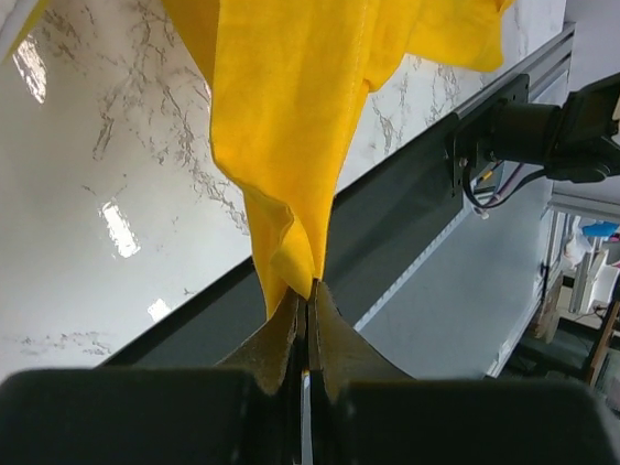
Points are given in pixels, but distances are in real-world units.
d(the spot at (80, 116), the spot at (213, 369)) - 17.0cm
range to the spot at (307, 15) - 13.2cm
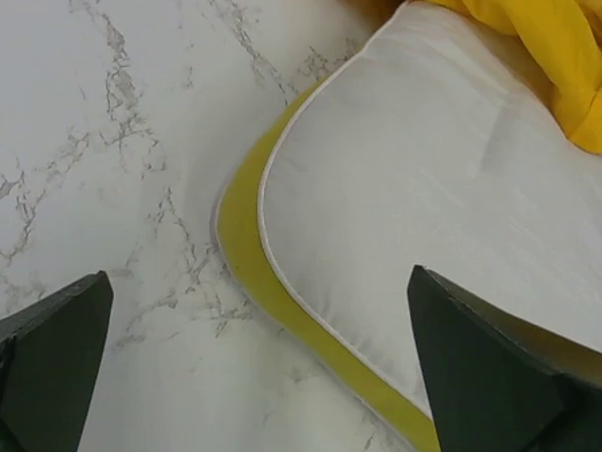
d(the spot at (364, 102), the spot at (389, 238)) - 8.1cm
range to the spot at (318, 44) - 40.5cm
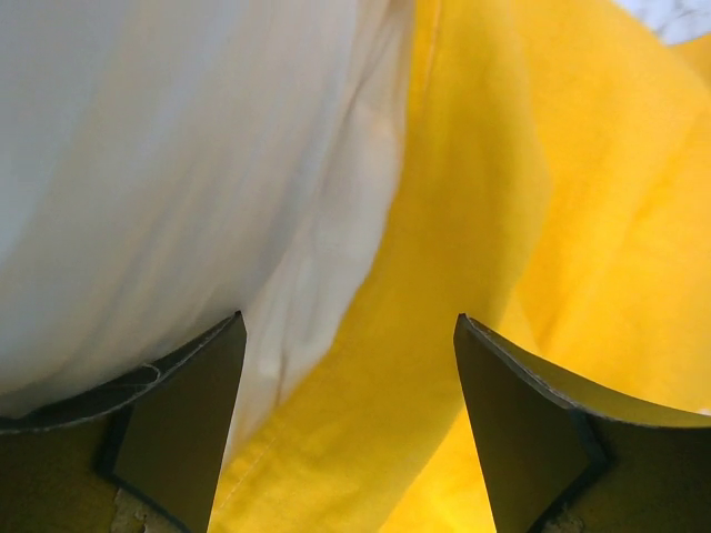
d(the spot at (394, 120), the spot at (379, 160)) - 1.9cm
range to the spot at (399, 392) - 18.4cm
